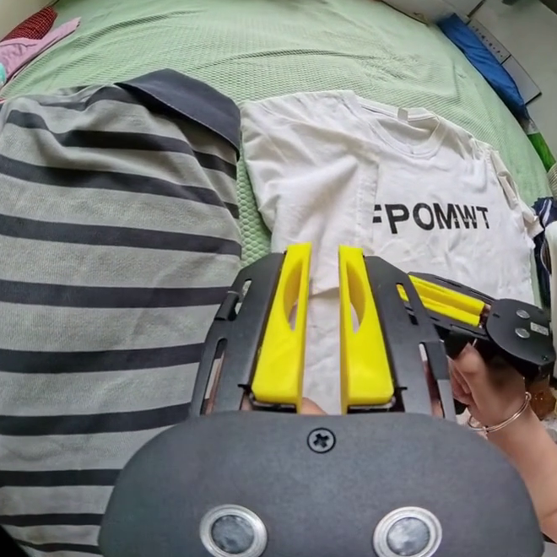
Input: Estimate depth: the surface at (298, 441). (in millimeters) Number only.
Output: 50
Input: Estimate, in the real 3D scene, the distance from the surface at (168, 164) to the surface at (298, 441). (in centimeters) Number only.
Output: 21.1
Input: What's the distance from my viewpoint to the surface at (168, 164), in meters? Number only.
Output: 0.181
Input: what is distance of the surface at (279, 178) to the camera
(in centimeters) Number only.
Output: 31.3
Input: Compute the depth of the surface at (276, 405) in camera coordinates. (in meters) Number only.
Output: 0.067
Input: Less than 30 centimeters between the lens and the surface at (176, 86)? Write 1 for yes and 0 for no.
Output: 1
